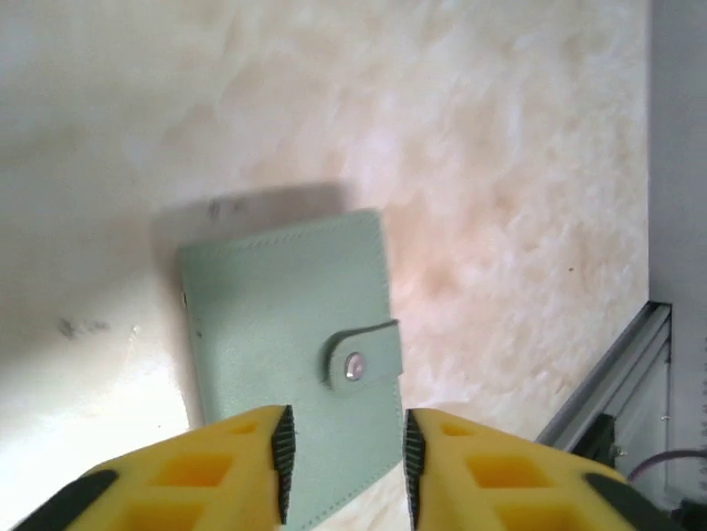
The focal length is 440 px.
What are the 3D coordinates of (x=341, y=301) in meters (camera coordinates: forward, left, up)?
(0.153, 0.002, -0.011)

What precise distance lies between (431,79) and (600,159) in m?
0.215

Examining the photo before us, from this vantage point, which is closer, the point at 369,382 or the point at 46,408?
the point at 46,408

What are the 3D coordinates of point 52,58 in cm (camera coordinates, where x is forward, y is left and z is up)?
(10.5, 7.2, 5.2)

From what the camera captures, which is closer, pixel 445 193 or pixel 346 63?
pixel 346 63

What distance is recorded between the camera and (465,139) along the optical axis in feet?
0.720

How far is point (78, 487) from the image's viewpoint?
59 mm

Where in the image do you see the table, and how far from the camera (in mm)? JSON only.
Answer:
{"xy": [519, 166], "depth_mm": 257}

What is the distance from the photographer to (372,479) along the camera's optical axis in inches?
6.87

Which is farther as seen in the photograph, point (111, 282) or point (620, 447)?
point (620, 447)

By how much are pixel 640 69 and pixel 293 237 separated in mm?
405

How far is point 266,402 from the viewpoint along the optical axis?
0.457 feet

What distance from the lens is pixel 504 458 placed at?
7.0 centimetres

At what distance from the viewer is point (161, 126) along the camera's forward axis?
0.124 m

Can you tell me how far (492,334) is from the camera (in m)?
0.254

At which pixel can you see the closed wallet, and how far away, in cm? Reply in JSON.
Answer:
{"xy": [289, 332], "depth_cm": 14.1}

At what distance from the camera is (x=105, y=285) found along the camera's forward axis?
0.386ft

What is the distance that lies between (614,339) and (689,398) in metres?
0.246

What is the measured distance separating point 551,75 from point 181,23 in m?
0.239
